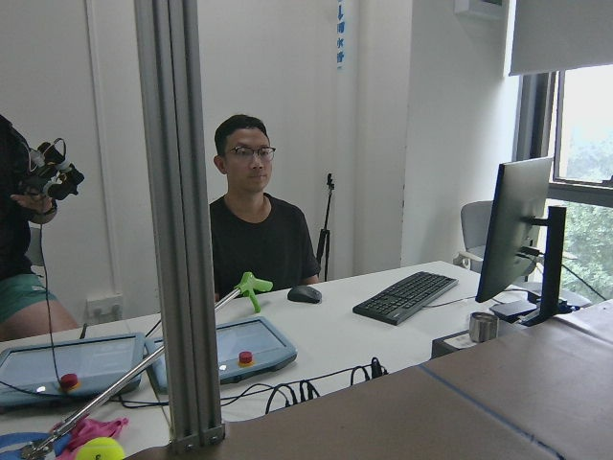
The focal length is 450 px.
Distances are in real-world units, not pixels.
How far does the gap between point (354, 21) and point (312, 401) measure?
2366mm

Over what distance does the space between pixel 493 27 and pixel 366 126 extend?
92.5 cm

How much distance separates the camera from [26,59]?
2.110m

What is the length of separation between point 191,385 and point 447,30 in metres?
2.401

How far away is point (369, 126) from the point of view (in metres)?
2.567

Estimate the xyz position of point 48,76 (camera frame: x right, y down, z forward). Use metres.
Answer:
(-1.259, -0.762, 2.161)

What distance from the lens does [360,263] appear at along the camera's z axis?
275.7 centimetres

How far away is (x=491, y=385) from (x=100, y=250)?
218.8cm

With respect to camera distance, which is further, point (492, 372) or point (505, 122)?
point (505, 122)

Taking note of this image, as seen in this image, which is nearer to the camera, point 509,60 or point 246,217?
point 246,217

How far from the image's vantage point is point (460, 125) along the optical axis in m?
2.557

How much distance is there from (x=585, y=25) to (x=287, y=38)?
1590mm

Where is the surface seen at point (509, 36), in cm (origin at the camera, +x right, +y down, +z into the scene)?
(117.4, -113.7, 258.1)

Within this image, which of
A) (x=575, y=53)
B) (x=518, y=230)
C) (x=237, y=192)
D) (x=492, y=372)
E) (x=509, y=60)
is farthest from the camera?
(x=509, y=60)

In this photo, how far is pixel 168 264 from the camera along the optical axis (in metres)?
0.506

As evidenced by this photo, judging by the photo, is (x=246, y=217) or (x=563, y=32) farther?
(x=563, y=32)

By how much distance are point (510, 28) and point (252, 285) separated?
2.295 metres

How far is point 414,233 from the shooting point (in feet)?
8.236

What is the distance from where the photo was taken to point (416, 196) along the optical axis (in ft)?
8.110

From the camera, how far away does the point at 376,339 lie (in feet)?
3.644

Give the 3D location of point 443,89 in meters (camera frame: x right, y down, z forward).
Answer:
(0.750, -0.783, 2.439)

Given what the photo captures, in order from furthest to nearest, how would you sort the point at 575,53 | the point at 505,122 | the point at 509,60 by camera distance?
the point at 505,122 → the point at 509,60 → the point at 575,53

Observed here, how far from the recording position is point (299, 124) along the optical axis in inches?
112.00
